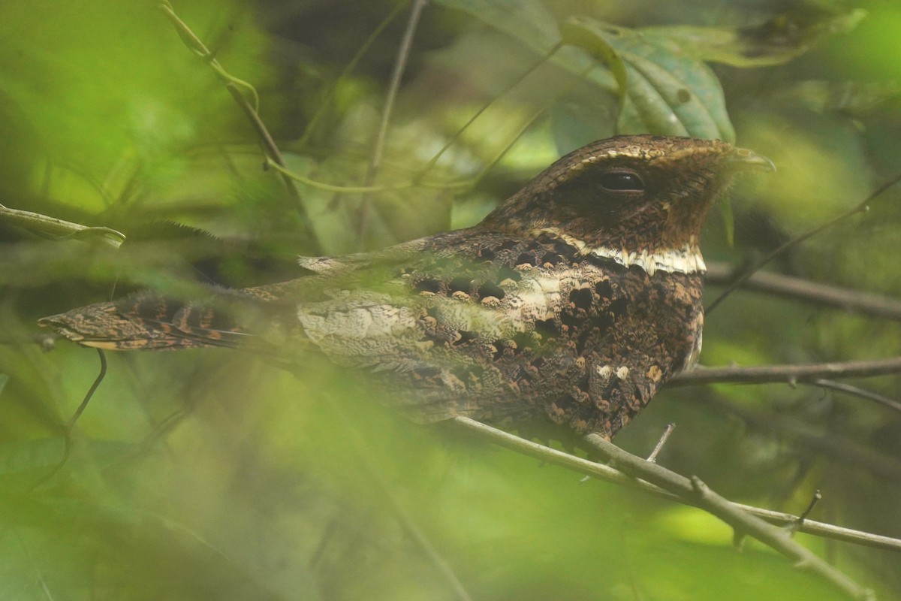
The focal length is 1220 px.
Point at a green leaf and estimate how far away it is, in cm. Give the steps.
Position in the image: (756, 37)
Edges: (646, 37), (866, 14)
Size in the image = √((866 - 646)² + (37 - 14)²) = 221 px
Actual size ≈ 7.6 cm
Depth = focal length × actual size / size in the image = 1220 × 7.6 / 221 = 42.0 cm
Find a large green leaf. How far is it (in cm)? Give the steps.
Position in the image: (654, 82)
Edges: (568, 21), (733, 138)
Size in the image = √((733 - 568)² + (138 - 21)²) = 202 px
Actual size ≈ 6.4 cm
Depth = focal length × actual size / size in the image = 1220 × 6.4 / 202 = 38.7 cm
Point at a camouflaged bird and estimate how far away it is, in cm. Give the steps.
Position in the image: (490, 297)
Edges: (46, 324), (771, 167)
Size in the image = √((771 - 46)² + (324 - 167)²) = 742 px
Actual size ≈ 20.1 cm
Depth = focal length × actual size / size in the image = 1220 × 20.1 / 742 = 33.0 cm
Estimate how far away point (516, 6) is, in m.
0.426
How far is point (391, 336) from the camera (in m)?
0.299
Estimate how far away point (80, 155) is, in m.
0.203
